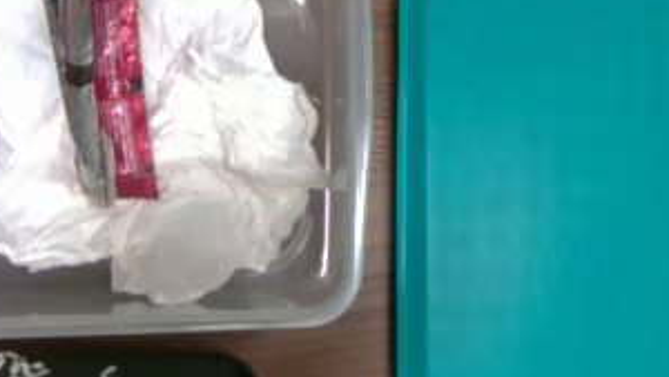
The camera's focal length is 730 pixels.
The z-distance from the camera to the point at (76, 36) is 289 mm.
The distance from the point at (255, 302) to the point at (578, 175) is 180 mm.
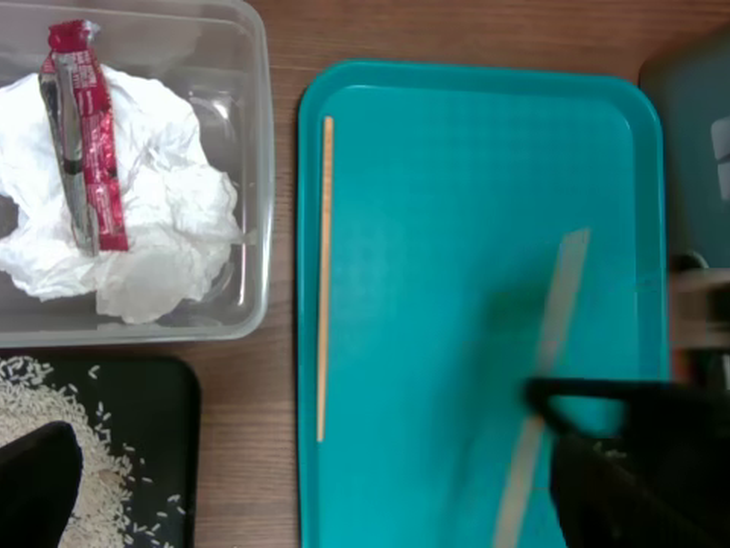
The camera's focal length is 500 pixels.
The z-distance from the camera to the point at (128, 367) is 333 mm.
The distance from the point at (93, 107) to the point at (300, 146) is 147 mm.
